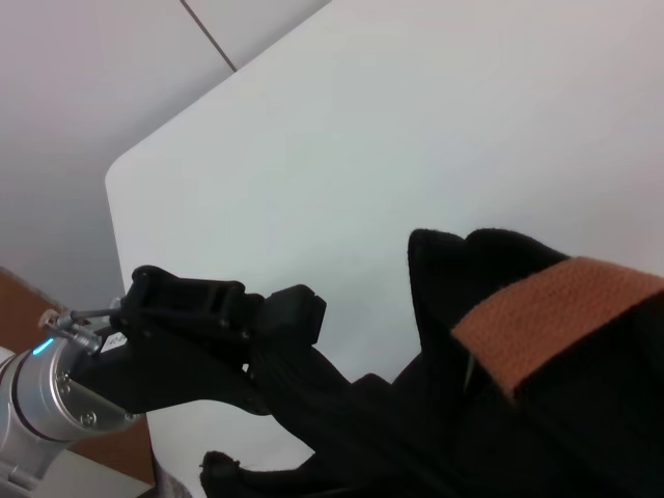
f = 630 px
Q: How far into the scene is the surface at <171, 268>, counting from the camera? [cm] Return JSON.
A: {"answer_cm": 55.0}
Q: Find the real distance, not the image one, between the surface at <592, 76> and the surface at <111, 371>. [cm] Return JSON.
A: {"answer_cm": 37.8}
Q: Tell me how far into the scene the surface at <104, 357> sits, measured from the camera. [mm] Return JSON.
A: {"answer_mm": 252}
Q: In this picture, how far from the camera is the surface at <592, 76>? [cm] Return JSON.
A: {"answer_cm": 45.1}
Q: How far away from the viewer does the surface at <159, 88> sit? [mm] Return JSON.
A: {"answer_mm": 704}
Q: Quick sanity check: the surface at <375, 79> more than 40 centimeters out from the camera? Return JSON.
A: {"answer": true}
